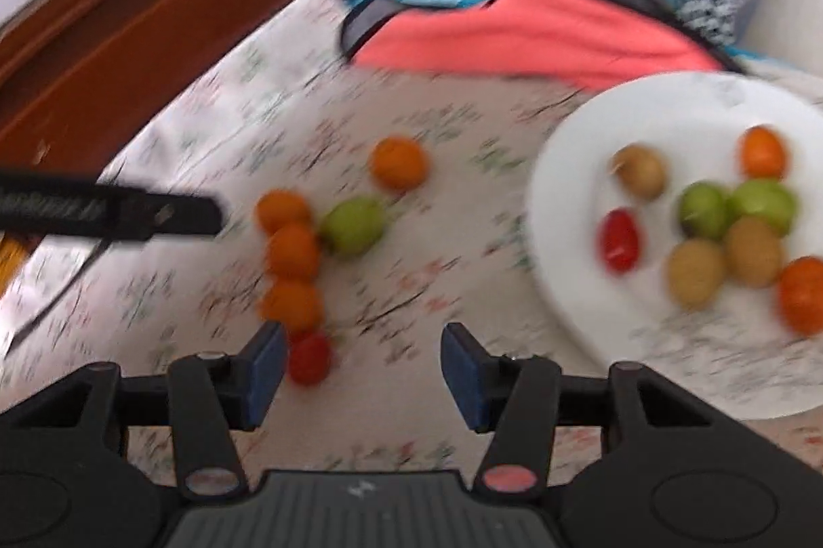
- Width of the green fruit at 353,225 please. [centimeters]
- 3.6 cm
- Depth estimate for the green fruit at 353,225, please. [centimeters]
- 25.4 cm
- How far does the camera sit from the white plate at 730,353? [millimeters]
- 154 mm
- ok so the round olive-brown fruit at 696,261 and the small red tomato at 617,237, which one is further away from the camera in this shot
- The small red tomato
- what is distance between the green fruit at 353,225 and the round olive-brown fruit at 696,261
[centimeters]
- 16.2 cm
